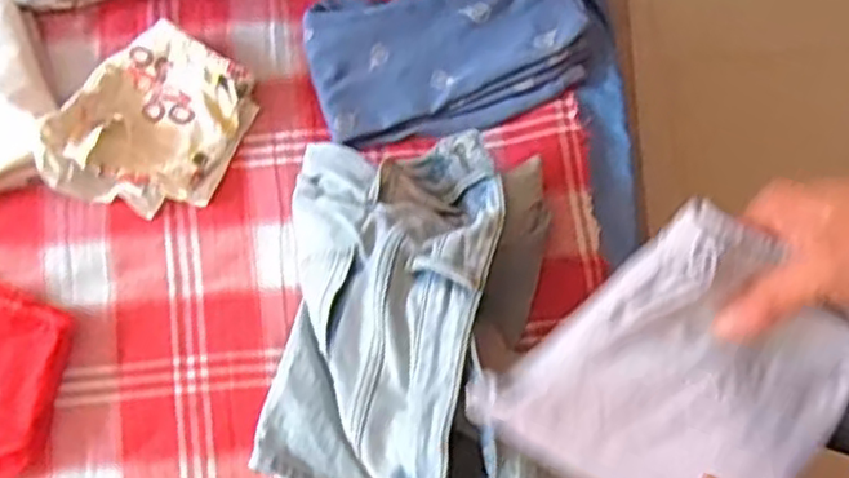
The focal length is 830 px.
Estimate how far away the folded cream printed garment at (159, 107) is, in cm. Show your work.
Edges: (170, 22), (63, 195)
Actual size ≈ 19.2 cm
Apparent size = √((170 − 63)² + (195 − 22)²) = 203 px
Depth = focal length × actual size / apparent size = 830 × 19.2 / 203 = 78.5 cm
